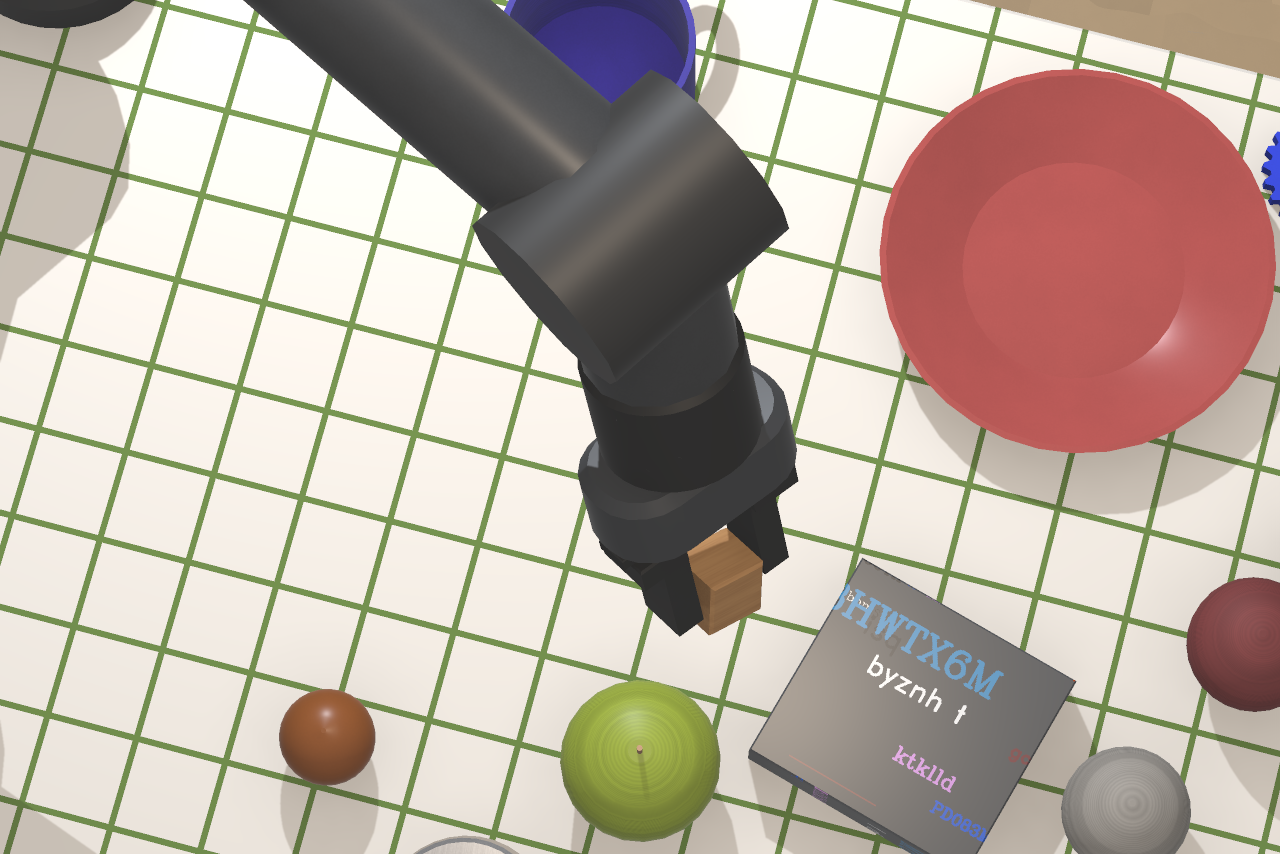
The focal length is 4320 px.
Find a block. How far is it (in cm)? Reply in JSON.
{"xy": [725, 580], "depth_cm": 180.3}
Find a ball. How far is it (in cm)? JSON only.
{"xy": [1238, 644], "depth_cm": 189.0}
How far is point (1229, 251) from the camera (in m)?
1.971
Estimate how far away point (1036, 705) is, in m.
1.912
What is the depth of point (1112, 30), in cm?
291.0
